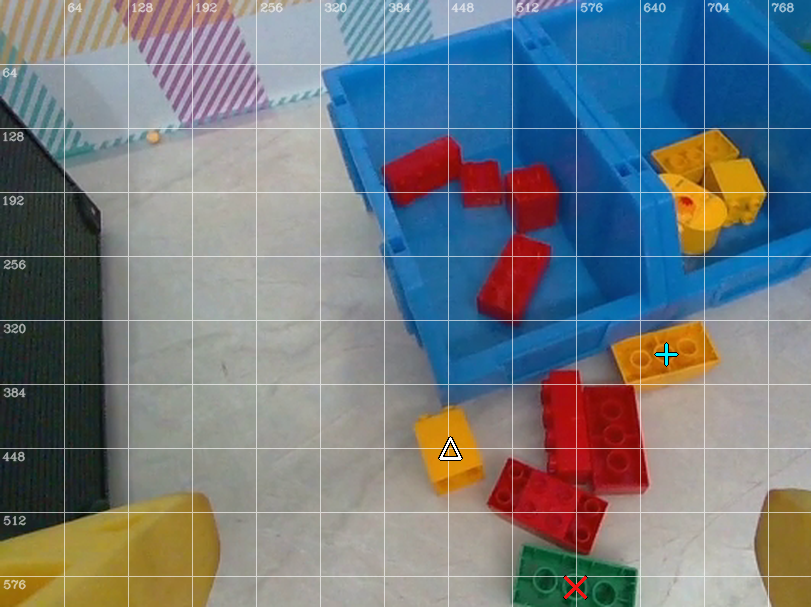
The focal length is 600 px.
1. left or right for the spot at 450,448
Left
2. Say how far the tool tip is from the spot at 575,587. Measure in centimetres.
26 centimeters
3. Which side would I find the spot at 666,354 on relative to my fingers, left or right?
Right
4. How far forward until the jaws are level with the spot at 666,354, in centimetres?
27 centimeters
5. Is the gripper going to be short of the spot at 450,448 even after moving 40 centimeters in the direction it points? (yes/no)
No
